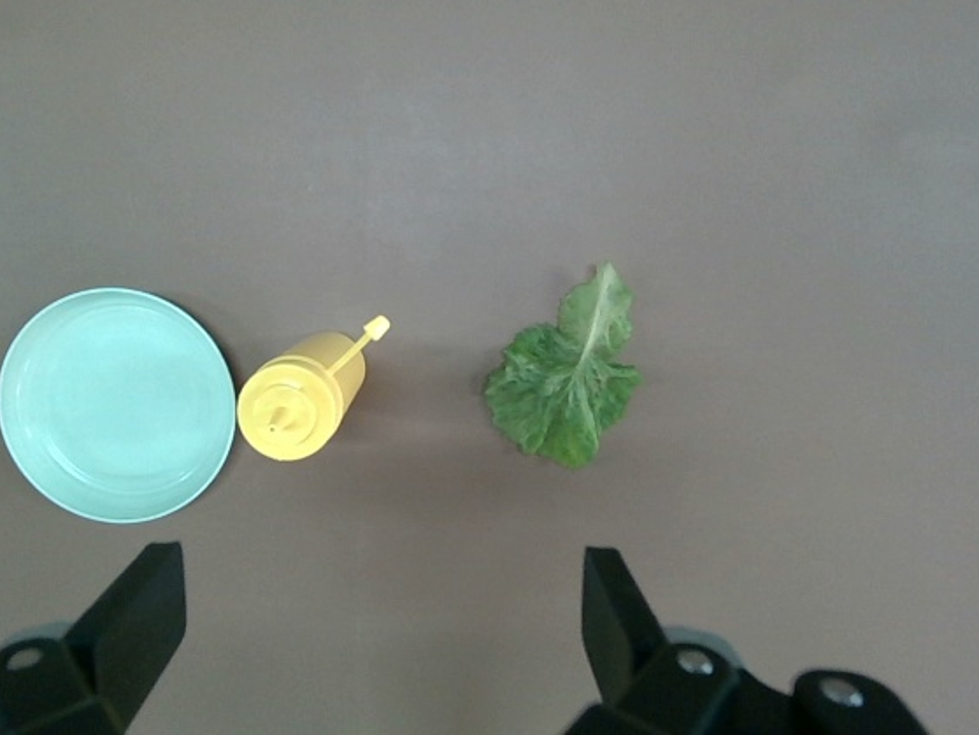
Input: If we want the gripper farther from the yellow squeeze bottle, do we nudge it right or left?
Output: right
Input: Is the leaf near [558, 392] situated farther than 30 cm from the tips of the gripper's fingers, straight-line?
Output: yes
